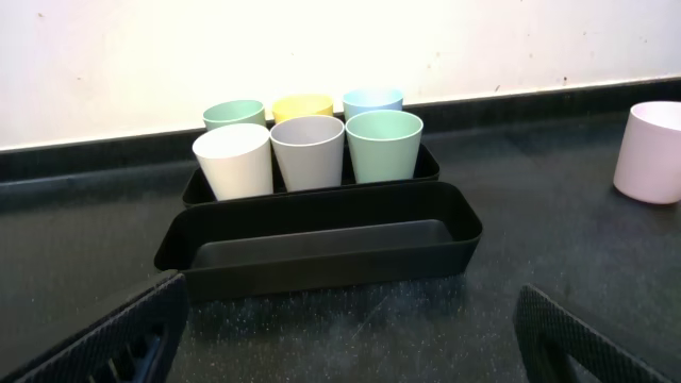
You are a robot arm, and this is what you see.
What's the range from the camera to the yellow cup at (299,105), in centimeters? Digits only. 43.8
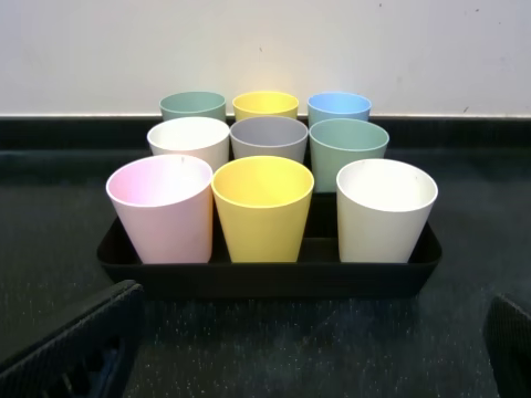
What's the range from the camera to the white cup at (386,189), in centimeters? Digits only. 30.2
